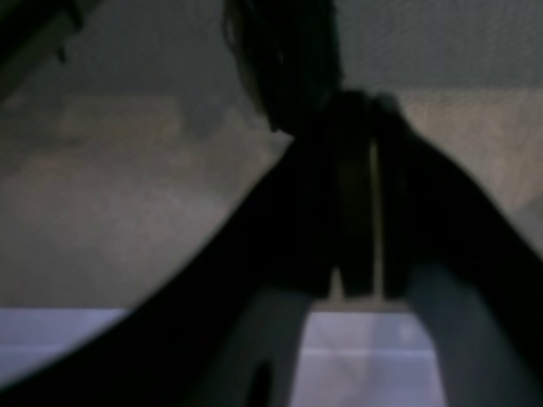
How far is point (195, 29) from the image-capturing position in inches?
24.49

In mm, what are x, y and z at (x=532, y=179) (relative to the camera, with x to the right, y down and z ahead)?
(419, -36, 725)

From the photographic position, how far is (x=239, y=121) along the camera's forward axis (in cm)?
71.6

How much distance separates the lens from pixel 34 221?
93.5 centimetres

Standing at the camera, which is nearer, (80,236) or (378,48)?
(378,48)

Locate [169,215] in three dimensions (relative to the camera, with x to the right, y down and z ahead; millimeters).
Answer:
(-165, 18, 881)

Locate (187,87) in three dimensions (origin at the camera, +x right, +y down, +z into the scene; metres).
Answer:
(-0.108, -0.158, 0.686)

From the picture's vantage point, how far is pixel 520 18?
0.546m

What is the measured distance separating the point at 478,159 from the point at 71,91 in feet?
1.942

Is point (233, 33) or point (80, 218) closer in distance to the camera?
point (233, 33)

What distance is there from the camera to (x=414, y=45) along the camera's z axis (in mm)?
598

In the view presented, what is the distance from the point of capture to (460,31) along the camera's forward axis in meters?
0.573

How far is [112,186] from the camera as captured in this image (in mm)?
847

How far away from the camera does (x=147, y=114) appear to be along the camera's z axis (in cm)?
73.0

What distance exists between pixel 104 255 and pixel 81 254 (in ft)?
0.140

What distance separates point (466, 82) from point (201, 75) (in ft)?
1.173

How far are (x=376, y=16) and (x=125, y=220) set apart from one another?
554mm

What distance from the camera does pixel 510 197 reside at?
75.7 cm

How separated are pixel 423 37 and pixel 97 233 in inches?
25.66

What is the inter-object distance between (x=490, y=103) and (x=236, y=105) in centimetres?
35.9
